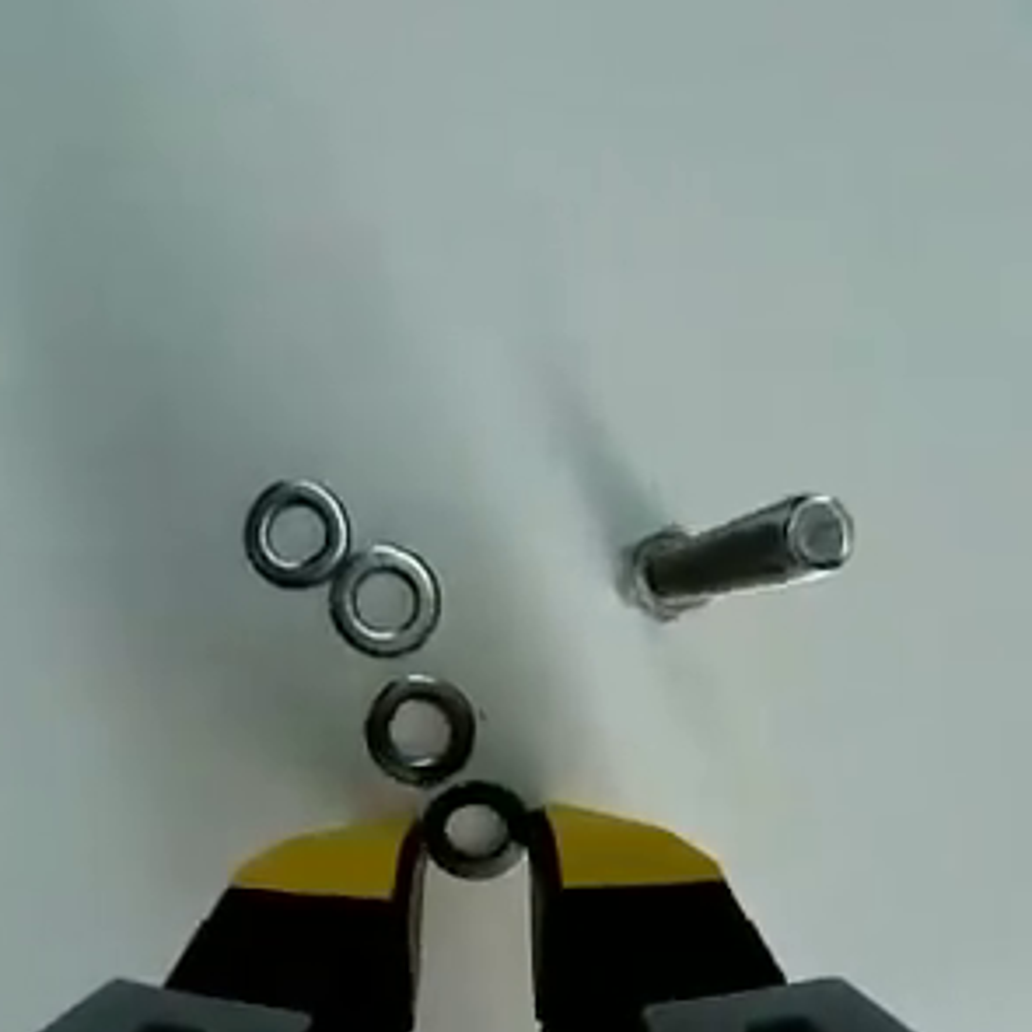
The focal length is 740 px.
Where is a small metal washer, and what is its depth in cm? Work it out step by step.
Pixel: (383, 557)
Opposite edges: (384, 543), (384, 655)
Span in the image = 655 - 543 = 112 px
Physical span ~ 2.0 cm
Distance = focal length * physical span / span in the image = 740 * 2.0 / 112 = 13.2 cm
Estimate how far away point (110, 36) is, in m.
0.162
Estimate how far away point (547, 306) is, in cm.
14.3
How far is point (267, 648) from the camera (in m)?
0.131
